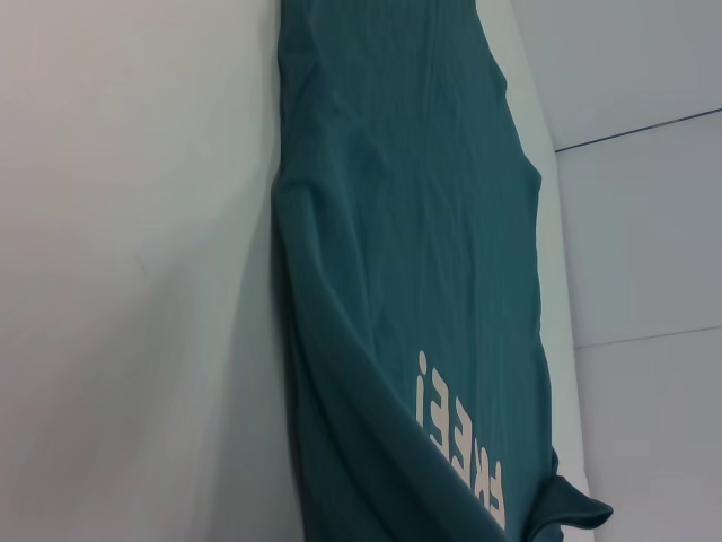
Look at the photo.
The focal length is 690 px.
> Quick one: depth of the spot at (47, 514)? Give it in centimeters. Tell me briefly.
Somewhere near 14.4cm.
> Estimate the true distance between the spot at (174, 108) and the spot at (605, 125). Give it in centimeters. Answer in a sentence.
I'd say 104.6cm.
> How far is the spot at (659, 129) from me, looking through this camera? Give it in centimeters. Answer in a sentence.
It's roughly 110.9cm from the lens.
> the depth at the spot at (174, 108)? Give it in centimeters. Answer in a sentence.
It's 20.8cm away.
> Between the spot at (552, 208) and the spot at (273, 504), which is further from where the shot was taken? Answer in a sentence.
The spot at (552, 208) is deeper.
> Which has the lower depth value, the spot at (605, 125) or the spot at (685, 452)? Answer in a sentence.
It looks like the spot at (685, 452) is nearer.
